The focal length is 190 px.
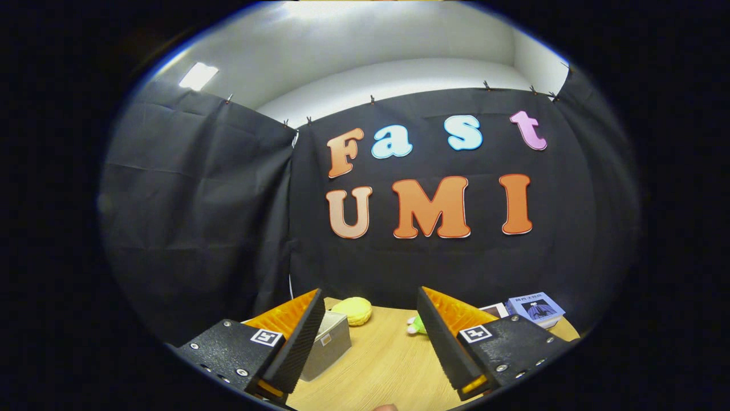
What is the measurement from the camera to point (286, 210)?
3.672 ft

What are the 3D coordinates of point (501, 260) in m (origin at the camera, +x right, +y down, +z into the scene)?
(0.575, 0.238, 0.653)

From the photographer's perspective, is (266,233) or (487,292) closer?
(487,292)

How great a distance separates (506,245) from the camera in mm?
653

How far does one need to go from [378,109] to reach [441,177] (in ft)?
2.295

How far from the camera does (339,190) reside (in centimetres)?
108.2

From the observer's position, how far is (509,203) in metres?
0.674

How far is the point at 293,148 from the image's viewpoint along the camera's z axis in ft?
4.211

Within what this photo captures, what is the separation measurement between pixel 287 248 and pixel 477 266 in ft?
3.457

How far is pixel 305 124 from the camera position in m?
1.329

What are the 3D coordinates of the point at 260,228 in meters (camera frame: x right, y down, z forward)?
(-0.644, 0.102, 0.959)

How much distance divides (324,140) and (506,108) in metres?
1.238

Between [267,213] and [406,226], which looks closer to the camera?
[406,226]

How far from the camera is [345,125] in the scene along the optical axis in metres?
1.159

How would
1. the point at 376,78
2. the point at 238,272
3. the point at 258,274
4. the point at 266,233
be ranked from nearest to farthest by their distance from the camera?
1. the point at 238,272
2. the point at 258,274
3. the point at 266,233
4. the point at 376,78

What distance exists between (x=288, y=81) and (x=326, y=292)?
293.4cm

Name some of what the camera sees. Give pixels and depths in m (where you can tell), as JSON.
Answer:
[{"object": "white card", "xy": [495, 310], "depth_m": 0.472}, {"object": "blue printed box", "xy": [535, 309]}, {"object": "wooden table", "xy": [382, 359]}, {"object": "grey storage box", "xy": [331, 342], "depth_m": 0.354}, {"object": "yellow round soft toy", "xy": [354, 310], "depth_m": 0.602}]

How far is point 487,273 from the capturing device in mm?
670
